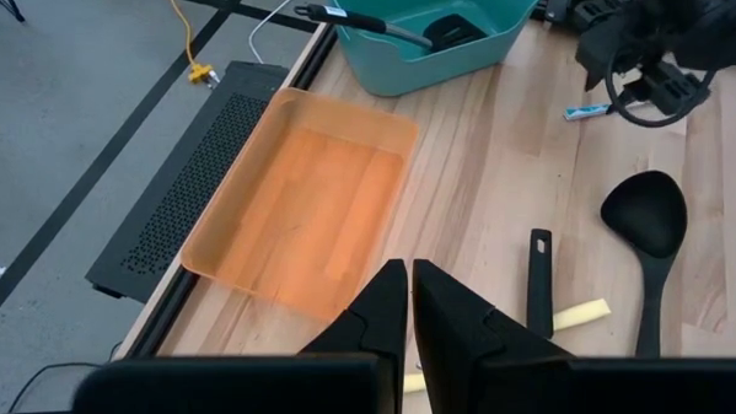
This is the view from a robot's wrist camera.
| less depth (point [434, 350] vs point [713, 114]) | point [434, 350] |
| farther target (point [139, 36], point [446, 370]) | point [139, 36] |
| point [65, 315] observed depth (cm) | 129.1 |
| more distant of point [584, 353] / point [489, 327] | point [584, 353] |
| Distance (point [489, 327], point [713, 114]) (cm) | 69.6 |
